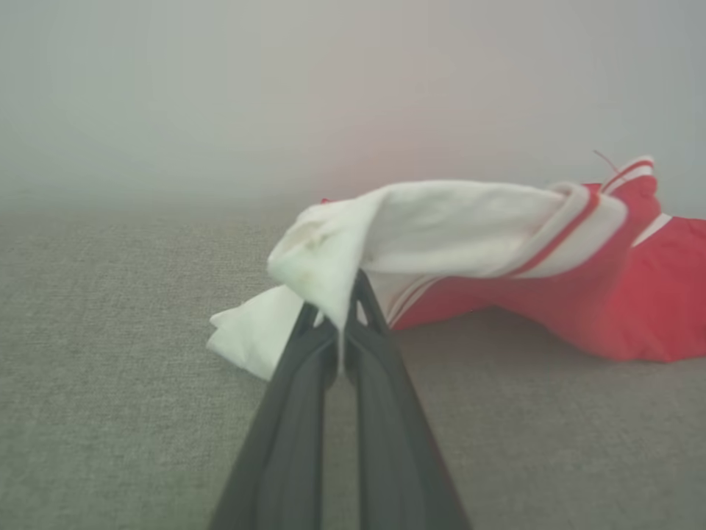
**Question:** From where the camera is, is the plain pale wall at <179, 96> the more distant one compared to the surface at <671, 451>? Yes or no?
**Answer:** Yes.

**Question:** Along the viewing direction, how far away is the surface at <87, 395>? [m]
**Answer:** Roughly 0.152 metres.

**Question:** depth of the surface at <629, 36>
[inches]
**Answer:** Roughly 12.6 inches.

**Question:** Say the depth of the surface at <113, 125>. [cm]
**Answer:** Roughly 34.2 centimetres.

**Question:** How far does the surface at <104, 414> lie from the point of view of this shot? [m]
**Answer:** Roughly 0.147 metres.

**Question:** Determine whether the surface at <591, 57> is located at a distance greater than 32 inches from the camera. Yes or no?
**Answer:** No.

